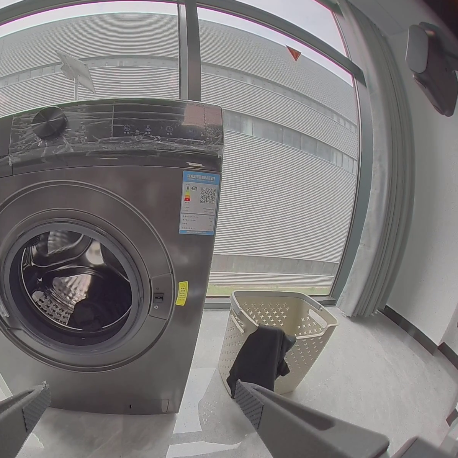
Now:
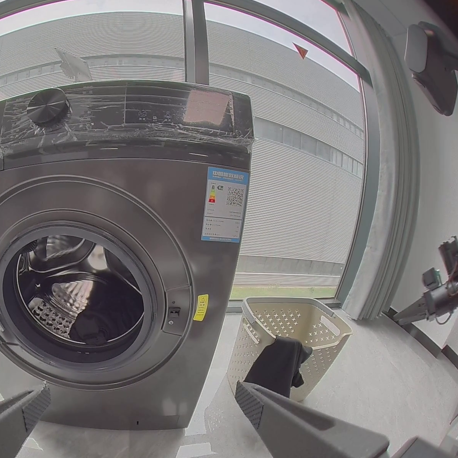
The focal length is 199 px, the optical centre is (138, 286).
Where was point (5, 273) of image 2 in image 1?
[12, 264]
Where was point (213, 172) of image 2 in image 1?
[187, 175]
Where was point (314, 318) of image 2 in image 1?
[302, 312]
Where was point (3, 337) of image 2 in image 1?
[8, 323]
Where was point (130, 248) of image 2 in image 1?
[118, 241]
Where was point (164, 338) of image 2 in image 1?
[151, 322]
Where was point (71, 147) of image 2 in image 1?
[68, 156]
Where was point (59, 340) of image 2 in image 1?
[59, 326]
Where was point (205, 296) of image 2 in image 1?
[184, 283]
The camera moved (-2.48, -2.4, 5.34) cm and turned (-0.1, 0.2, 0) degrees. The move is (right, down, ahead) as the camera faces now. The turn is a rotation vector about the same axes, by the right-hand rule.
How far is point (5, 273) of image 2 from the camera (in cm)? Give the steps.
In image 1: (12, 264)
Lens distortion: too large to triangulate
Depth ≈ 33.6 cm
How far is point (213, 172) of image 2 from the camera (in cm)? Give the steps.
In image 1: (187, 175)
Lens distortion: too large to triangulate
Depth ≈ 25.2 cm
